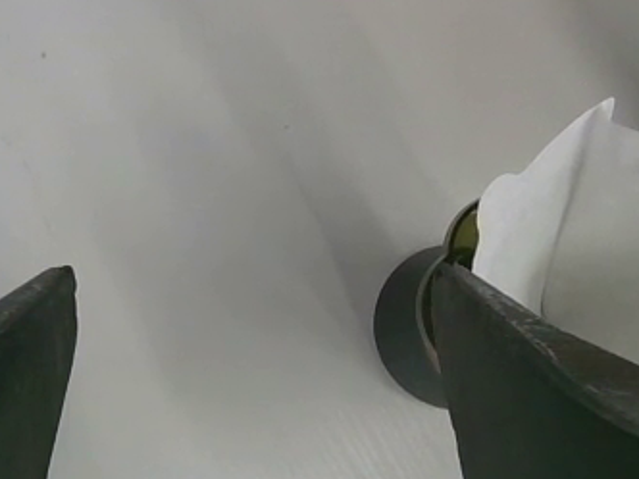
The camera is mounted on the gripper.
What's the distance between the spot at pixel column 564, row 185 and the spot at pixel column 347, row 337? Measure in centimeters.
Around 22.1 centimetres, point to point.
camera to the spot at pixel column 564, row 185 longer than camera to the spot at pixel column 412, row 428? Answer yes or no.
no
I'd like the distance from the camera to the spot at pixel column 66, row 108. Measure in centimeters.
Roughly 42.6 centimetres from the viewpoint.
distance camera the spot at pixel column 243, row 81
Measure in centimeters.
The spot at pixel column 243, row 81 sits about 44.0 centimetres away.
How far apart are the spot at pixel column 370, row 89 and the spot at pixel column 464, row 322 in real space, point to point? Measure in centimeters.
33.5 centimetres or so.
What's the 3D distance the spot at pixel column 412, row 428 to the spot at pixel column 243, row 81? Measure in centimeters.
Around 21.9 centimetres, point to point.
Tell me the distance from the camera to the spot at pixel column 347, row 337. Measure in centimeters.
Maybe 42.7 centimetres.
